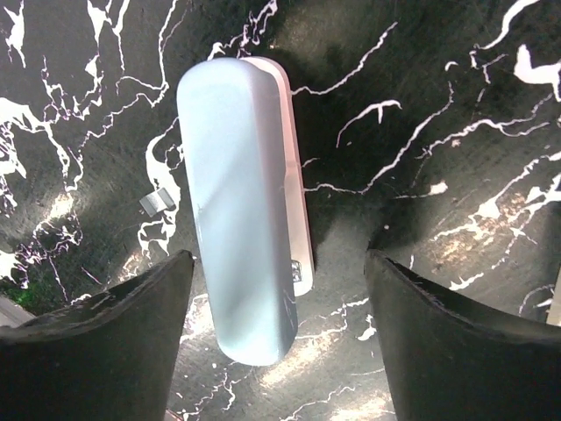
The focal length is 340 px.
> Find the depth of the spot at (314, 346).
7.6 inches
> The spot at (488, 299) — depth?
5.9 inches
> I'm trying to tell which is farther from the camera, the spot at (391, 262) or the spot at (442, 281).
the spot at (442, 281)
